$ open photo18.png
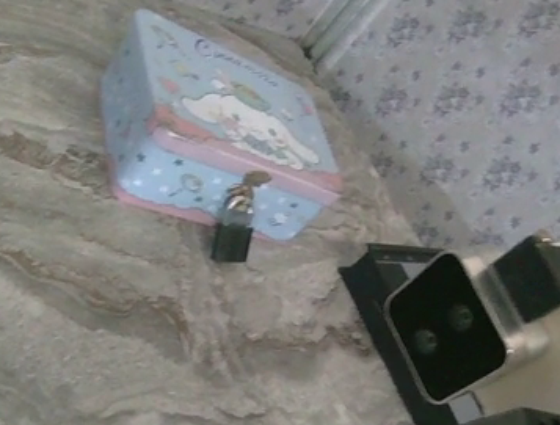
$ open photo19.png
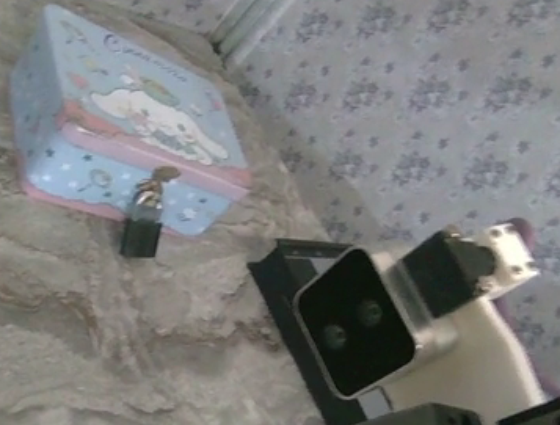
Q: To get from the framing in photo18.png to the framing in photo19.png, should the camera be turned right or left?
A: right
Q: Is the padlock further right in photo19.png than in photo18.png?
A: no
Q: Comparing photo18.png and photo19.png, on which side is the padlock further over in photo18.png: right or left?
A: right
